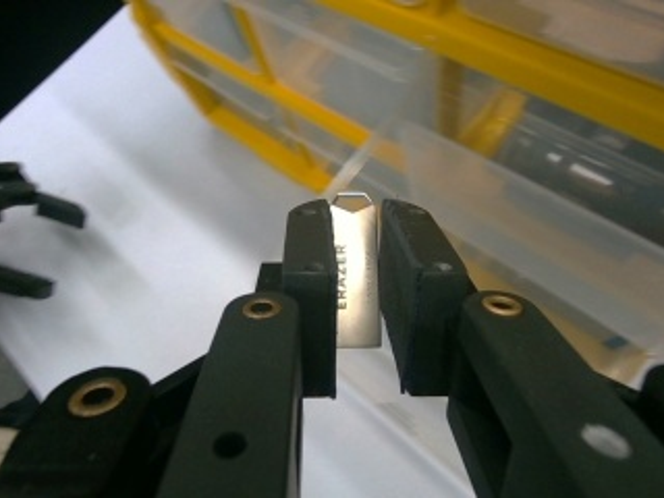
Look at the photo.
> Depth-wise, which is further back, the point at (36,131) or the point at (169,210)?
the point at (36,131)
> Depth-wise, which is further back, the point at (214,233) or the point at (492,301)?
the point at (214,233)
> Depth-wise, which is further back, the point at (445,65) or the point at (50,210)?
the point at (50,210)
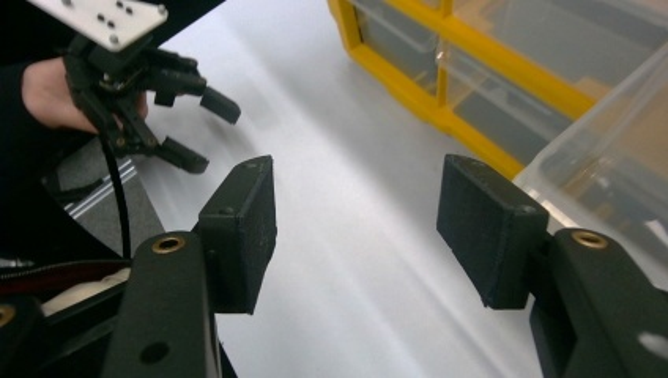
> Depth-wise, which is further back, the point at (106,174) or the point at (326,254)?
the point at (106,174)
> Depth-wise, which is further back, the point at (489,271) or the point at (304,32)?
the point at (304,32)
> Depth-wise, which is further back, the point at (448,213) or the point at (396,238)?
the point at (396,238)
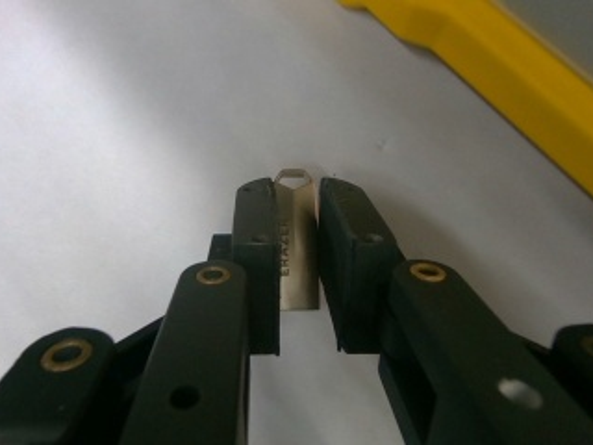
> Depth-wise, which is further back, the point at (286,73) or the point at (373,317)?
the point at (286,73)
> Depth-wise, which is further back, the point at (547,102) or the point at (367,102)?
the point at (367,102)
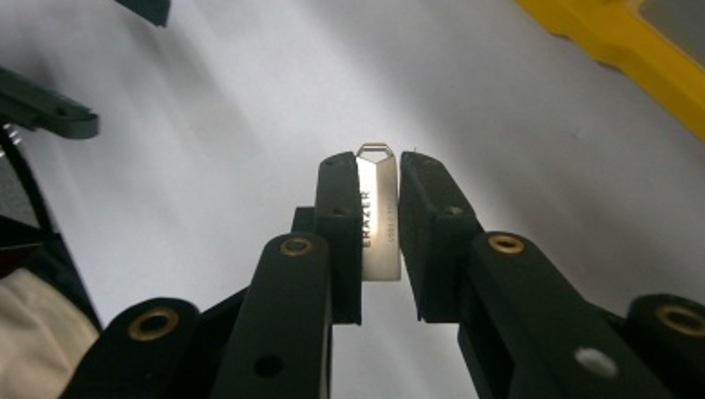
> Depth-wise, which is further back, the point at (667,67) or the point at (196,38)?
the point at (196,38)
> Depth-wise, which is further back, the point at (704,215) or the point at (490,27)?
the point at (490,27)
